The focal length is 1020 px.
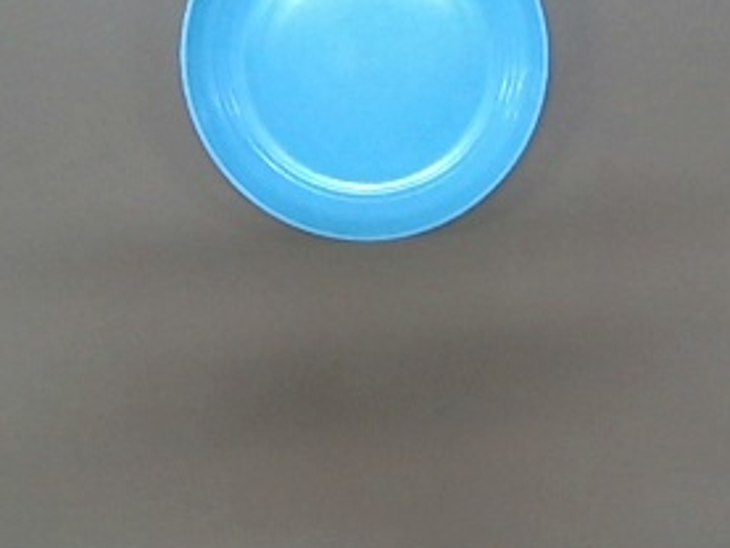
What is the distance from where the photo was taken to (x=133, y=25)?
56.5 centimetres

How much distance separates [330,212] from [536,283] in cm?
12.9

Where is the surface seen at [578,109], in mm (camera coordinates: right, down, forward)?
(122, -94, 572)

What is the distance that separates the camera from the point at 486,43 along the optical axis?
55.4 centimetres

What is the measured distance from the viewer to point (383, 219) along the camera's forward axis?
0.573m

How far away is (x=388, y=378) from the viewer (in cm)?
61.7

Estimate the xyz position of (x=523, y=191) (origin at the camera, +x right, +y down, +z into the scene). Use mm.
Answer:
(92, -48, 585)

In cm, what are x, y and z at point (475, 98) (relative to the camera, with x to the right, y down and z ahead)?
(6.2, -9.8, 56.4)

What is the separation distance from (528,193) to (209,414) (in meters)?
0.233

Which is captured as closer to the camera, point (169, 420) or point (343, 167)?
point (343, 167)

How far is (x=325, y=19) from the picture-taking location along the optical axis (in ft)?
1.824

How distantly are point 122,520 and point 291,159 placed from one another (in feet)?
0.828

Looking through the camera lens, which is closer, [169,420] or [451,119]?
[451,119]

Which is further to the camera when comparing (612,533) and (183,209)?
(612,533)

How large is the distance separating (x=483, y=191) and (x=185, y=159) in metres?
0.170

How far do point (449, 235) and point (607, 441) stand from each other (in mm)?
163

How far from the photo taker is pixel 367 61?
0.561 meters

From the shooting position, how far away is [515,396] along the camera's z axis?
24.36 inches

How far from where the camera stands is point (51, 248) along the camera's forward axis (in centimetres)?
60.1

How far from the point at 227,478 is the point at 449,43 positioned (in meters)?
0.295

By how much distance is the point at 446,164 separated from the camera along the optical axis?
0.574 m
